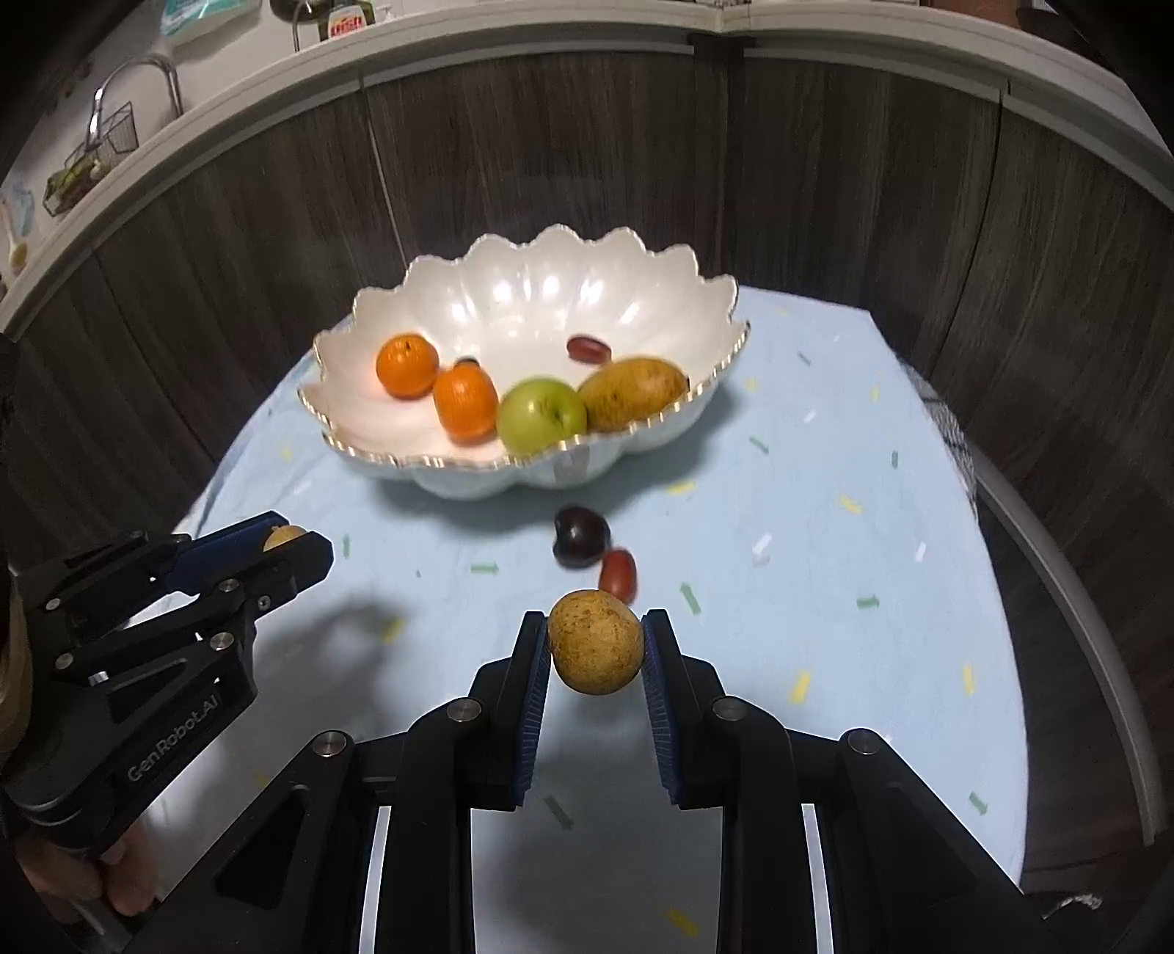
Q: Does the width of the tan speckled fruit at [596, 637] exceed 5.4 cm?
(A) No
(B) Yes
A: A
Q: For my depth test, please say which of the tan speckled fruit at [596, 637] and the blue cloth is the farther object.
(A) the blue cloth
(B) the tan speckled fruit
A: A
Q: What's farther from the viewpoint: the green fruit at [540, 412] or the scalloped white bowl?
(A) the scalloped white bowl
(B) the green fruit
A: A
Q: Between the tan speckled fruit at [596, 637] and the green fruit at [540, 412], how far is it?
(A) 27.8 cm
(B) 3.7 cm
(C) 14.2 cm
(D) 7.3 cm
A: C
